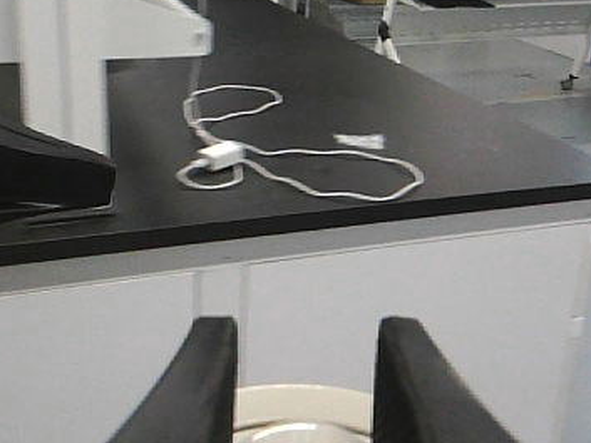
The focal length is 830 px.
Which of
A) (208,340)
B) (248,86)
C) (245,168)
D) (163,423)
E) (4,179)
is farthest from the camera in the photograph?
(248,86)

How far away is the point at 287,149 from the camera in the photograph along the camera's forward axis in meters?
1.17

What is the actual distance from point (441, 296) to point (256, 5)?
4.834ft

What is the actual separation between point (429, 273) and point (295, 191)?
198mm

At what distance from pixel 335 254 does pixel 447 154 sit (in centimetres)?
27.3

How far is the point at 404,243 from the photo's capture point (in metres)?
1.02

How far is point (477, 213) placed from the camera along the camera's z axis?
103.7 centimetres

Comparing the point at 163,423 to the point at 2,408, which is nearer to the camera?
the point at 163,423

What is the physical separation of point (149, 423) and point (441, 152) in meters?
1.11

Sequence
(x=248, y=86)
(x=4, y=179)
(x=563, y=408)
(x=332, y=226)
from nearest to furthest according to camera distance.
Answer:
(x=4, y=179) < (x=332, y=226) < (x=563, y=408) < (x=248, y=86)

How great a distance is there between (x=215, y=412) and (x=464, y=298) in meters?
1.01

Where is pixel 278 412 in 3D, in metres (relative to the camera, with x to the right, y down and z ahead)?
(-0.002, 0.029, 0.129)

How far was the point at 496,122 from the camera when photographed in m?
1.32

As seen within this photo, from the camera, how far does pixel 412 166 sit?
1118 millimetres

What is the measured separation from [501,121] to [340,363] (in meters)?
0.53

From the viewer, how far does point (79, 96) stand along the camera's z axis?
862 mm

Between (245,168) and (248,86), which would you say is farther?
(248,86)

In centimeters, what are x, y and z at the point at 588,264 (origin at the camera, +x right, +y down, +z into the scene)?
(40.0, 5.9, 112.9)

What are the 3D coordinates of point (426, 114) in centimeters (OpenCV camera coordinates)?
(21.9, -17.9, 136.4)

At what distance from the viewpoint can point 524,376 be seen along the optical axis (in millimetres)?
1165

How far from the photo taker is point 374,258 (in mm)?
1015

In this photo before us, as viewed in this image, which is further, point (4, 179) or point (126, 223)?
point (126, 223)

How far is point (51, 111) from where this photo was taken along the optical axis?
0.91 meters
